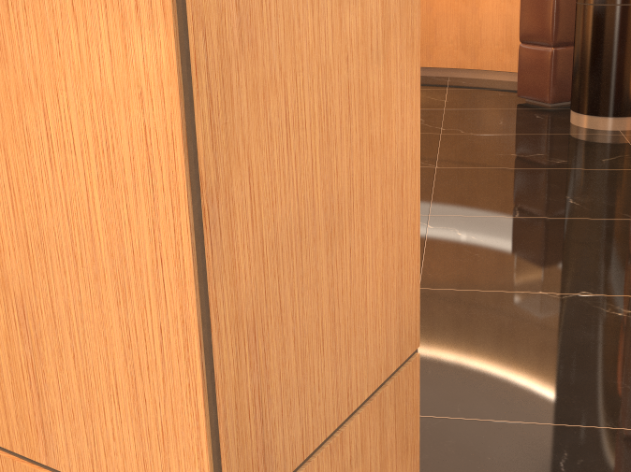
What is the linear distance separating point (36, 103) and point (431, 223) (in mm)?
3761

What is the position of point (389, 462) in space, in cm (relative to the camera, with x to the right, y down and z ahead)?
(9, 27, 101)

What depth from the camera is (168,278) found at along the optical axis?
2.17 feet

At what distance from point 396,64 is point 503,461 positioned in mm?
1780

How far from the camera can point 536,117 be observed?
6.79 metres

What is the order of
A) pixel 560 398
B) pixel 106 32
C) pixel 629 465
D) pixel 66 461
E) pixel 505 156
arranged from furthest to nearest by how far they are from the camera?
pixel 505 156 > pixel 560 398 > pixel 629 465 > pixel 66 461 > pixel 106 32

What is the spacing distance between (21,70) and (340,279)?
0.36m

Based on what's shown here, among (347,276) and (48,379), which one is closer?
(48,379)

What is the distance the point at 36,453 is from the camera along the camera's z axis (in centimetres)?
84

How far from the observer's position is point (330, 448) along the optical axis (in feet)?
2.86

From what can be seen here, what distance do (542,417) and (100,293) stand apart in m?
2.14

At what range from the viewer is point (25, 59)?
0.67 metres

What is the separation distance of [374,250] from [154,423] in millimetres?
299

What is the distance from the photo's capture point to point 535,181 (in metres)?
5.02

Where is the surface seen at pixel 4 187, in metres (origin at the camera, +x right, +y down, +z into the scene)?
(-0.28, -0.04, 0.74)

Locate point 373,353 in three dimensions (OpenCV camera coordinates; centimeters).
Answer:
(6, 13, 93)

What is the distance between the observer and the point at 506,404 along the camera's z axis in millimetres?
2671

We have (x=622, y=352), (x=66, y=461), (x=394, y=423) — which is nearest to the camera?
(x=66, y=461)

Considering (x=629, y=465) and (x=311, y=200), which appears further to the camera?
(x=629, y=465)

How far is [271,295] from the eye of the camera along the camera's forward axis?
0.73m

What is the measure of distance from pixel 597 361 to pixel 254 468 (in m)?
2.41

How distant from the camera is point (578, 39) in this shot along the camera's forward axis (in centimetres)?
626
